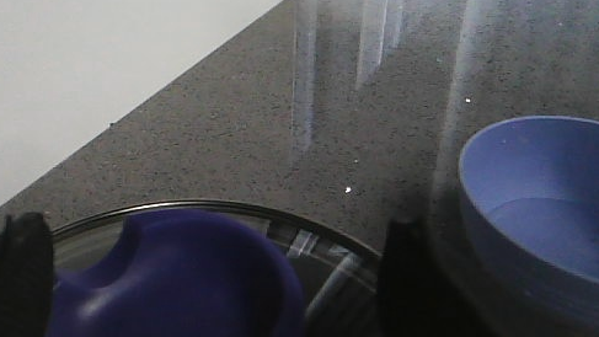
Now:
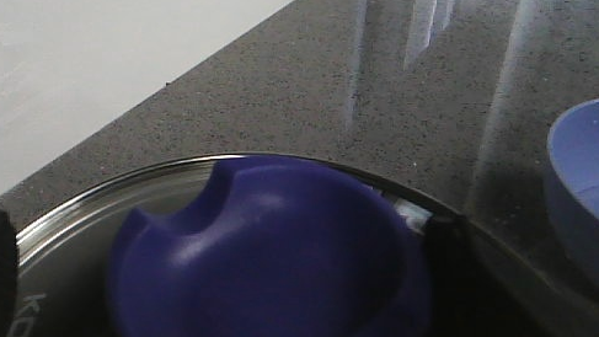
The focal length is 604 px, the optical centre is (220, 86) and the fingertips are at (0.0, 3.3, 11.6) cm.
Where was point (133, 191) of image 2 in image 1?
[67, 244]
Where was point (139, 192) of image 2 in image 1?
[72, 245]
